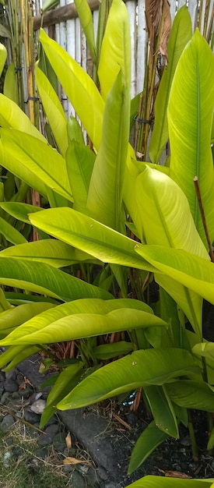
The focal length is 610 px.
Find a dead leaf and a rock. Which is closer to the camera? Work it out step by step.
Dead leaf: pixel (174, 474), depth ≈ 181.7 cm
Rock: pixel (92, 439), depth ≈ 200.6 cm
Comparison: 181.7 < 200.6
Answer: dead leaf
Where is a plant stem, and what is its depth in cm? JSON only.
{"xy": [192, 439], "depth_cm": 184.4}
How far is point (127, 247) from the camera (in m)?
1.460
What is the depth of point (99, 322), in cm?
147.5
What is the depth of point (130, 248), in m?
1.462
